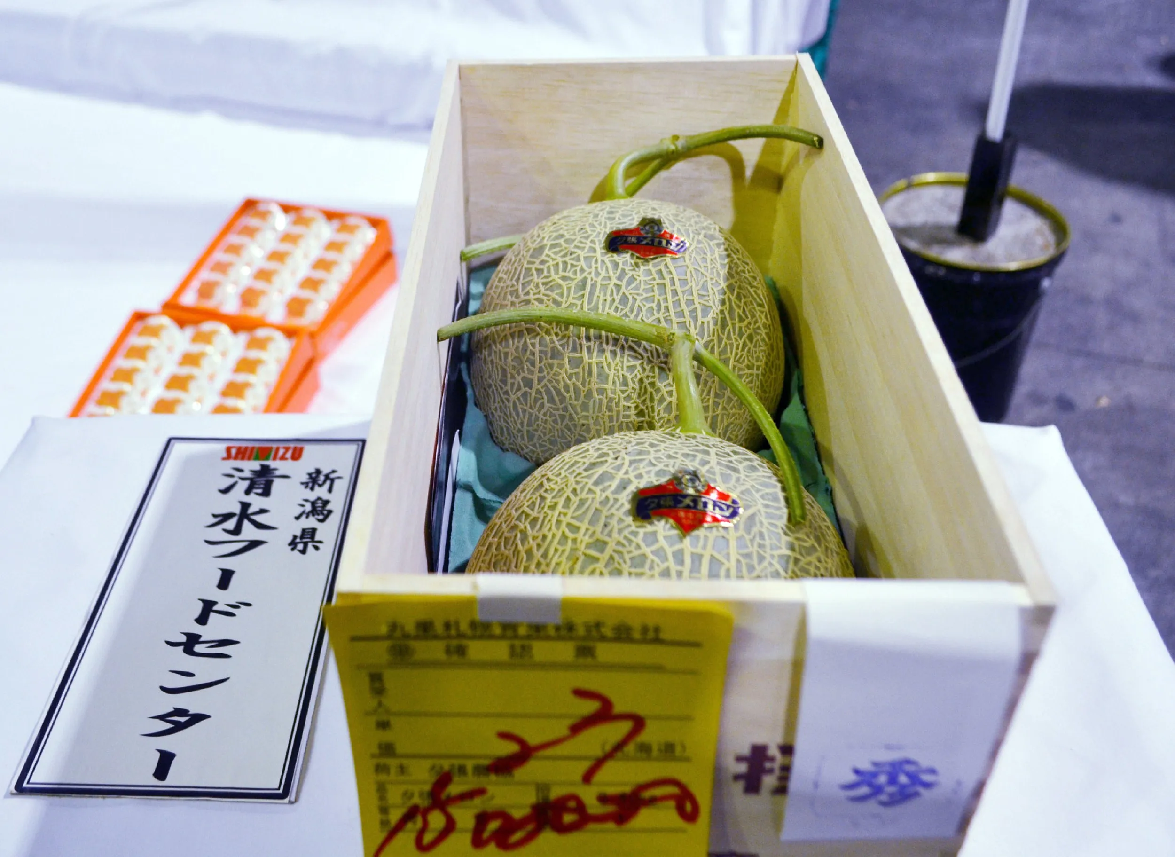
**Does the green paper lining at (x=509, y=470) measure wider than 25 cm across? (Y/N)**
N

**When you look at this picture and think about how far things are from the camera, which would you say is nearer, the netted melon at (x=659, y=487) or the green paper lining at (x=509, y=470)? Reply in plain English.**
Between the green paper lining at (x=509, y=470) and the netted melon at (x=659, y=487), the nearer to the camera turns out to be the netted melon.

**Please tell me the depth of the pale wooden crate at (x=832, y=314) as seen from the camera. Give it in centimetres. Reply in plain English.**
Along the camera's viewing axis, the pale wooden crate at (x=832, y=314) is 59.3 cm out.

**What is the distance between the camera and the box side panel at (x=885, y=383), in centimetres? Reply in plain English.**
The distance from the camera to the box side panel at (x=885, y=383) is 51.5 cm.

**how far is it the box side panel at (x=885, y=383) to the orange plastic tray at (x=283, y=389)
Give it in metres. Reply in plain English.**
As the crow flies, the box side panel at (x=885, y=383) to the orange plastic tray at (x=283, y=389) is 0.380 m.

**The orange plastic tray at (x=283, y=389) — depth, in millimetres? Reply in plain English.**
Looking through the camera, the orange plastic tray at (x=283, y=389) is about 762 mm away.

